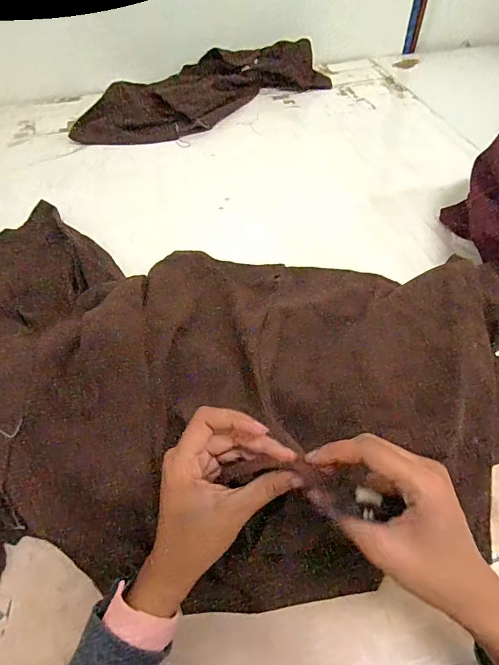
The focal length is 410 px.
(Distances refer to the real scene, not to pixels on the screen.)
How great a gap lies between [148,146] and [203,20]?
1.691 feet

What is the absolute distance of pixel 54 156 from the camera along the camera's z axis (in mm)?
821

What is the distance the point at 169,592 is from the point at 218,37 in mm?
1275

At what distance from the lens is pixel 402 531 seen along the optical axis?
10.22 inches

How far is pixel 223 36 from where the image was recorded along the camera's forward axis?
111.0 centimetres

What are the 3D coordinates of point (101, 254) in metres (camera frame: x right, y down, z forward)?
(-0.212, -0.112, 0.591)

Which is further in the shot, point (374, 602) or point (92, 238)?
point (92, 238)

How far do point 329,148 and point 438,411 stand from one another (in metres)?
0.634

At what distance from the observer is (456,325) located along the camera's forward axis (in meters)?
0.433

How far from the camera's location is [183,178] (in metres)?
0.769

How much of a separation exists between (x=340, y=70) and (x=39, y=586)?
1187mm

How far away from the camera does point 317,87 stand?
98.3 centimetres

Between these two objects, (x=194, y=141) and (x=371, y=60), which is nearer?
(x=194, y=141)

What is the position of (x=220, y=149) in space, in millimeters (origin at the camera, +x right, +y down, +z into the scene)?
(-59, -369, 835)

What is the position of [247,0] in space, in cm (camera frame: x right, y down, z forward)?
(-0.6, -86.0, 107.0)

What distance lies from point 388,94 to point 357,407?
85.0cm

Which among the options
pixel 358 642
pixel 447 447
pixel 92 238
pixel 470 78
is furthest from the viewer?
pixel 470 78

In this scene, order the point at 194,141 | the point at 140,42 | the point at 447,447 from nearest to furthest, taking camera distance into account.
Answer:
the point at 447,447
the point at 194,141
the point at 140,42

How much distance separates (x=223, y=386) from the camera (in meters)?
0.422

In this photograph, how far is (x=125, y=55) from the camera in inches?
42.68

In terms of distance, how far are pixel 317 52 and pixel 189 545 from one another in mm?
1263

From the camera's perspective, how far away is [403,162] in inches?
31.59

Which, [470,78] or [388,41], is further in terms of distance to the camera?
[388,41]
